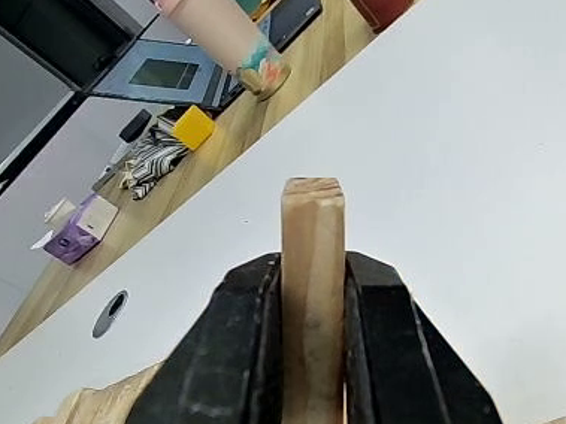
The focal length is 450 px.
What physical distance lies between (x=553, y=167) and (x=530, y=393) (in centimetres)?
9.8

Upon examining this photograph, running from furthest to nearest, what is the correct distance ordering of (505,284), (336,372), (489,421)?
(505,284) > (336,372) > (489,421)

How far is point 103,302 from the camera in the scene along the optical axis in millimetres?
537

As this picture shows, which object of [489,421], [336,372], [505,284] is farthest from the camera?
[505,284]

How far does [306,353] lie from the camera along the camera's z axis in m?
0.084

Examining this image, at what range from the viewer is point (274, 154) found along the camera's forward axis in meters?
0.429

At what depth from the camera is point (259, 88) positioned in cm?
63.4

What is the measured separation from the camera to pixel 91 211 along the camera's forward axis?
2.985 ft

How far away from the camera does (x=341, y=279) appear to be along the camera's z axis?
0.273 ft

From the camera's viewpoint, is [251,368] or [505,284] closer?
[251,368]

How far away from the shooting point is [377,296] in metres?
0.076

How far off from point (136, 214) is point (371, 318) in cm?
77.6

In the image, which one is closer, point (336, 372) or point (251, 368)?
point (251, 368)

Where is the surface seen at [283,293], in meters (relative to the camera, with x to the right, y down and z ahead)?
(0.000, 0.015, 0.083)

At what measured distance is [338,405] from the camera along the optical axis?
8.6 cm

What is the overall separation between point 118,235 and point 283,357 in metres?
0.779

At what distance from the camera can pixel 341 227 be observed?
83 millimetres

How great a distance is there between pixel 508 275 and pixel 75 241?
878 millimetres

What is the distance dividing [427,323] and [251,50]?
59.0 cm

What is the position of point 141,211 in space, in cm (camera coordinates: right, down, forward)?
(-24.4, 0.0, 79.6)

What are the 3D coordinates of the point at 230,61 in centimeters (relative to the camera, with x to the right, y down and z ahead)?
(-6.6, -19.2, 60.8)

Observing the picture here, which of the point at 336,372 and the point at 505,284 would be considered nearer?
the point at 336,372

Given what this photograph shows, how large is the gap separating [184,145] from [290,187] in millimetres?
725
